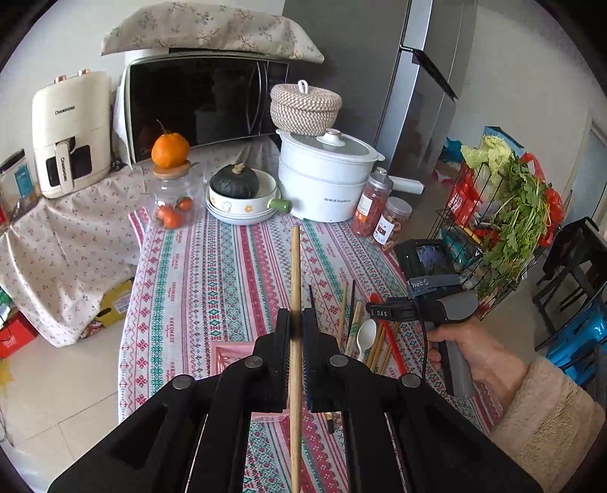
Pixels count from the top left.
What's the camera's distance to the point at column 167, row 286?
The camera is 14 inches from the point at column 167, row 286.
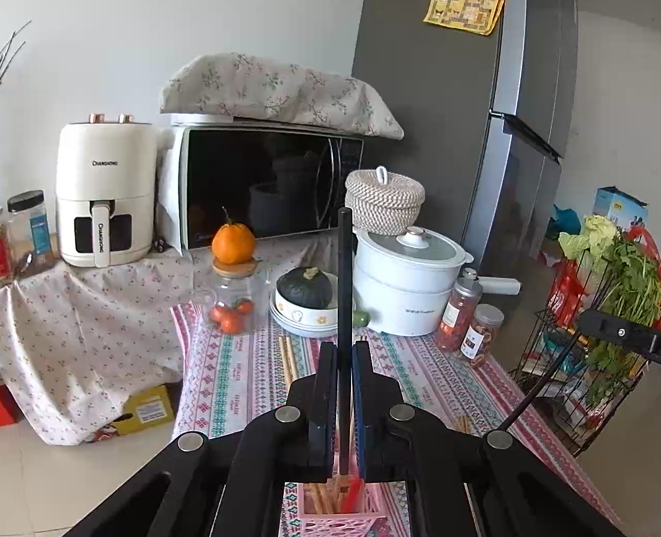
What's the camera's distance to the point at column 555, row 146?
The camera is 38 inches from the point at column 555, row 146.
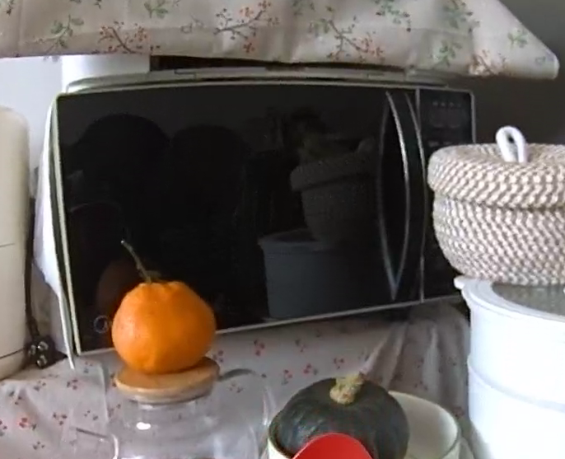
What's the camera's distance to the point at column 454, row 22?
The camera is 25 inches from the point at column 454, row 22.
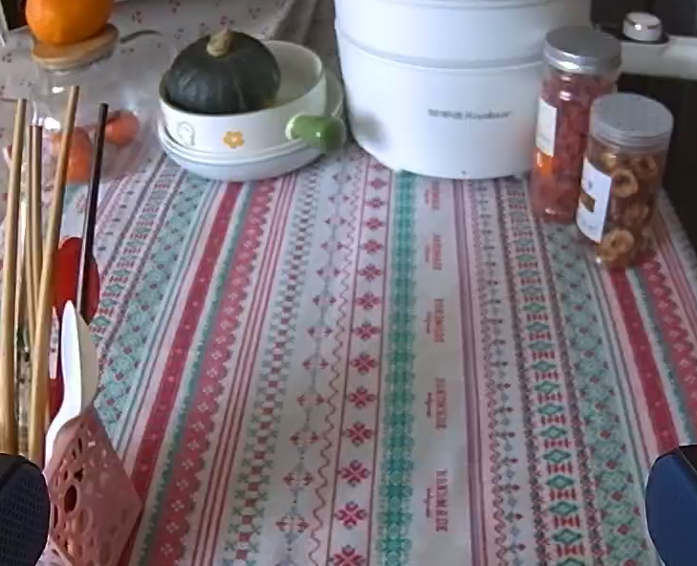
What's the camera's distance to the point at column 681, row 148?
The camera is 29 inches from the point at column 681, row 148.
